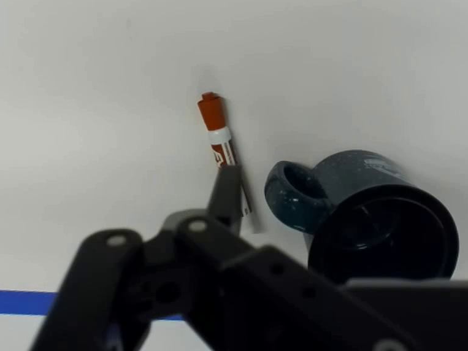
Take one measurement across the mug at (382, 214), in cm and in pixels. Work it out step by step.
Actual size ≈ 10.9 cm
Endpoints: (279, 220), (448, 211)
Size in pixels = √((448 - 279)² + (220 - 211)²) = 169 px
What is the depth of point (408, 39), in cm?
34.1
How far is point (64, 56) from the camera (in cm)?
32.5
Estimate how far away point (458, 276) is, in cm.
40.5
